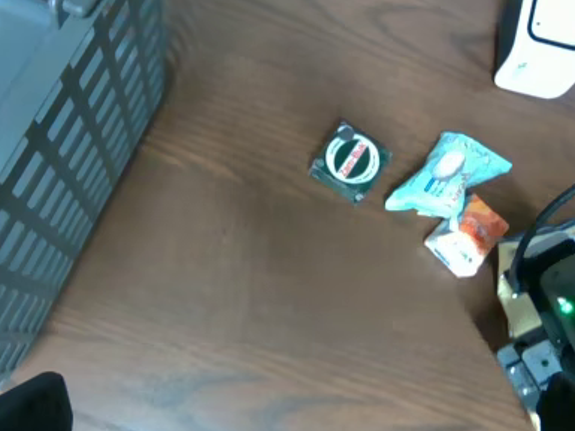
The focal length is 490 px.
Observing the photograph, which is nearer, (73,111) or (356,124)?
(73,111)

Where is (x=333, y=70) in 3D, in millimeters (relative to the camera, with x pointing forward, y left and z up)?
(550, -52, 163)

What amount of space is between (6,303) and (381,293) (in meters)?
0.326

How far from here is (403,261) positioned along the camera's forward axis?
1.633ft

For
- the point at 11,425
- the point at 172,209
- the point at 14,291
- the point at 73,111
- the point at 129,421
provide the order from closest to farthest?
the point at 11,425, the point at 73,111, the point at 14,291, the point at 129,421, the point at 172,209

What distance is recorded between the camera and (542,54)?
51.3cm

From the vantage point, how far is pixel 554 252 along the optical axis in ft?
1.175

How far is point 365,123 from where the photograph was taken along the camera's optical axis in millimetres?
537

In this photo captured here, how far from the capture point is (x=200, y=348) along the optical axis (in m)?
0.451

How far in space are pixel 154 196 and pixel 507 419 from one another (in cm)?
41.3

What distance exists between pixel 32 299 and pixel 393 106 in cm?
40.5

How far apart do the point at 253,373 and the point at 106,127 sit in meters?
0.252

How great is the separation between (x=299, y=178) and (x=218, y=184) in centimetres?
8.3

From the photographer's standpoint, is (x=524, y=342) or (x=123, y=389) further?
(x=123, y=389)

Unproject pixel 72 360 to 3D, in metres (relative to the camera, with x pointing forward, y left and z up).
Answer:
(0.435, 0.193, -0.130)

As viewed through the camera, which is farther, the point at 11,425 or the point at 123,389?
the point at 123,389

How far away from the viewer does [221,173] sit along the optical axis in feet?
1.641

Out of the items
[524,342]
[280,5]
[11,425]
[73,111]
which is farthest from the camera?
[280,5]

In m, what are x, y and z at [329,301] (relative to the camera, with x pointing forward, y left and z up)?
(0.477, -0.042, -0.086)

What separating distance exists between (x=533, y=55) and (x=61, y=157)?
1.566 ft

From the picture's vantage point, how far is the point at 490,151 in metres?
0.500

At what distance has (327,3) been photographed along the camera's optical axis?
0.574 m

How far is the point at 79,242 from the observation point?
421mm
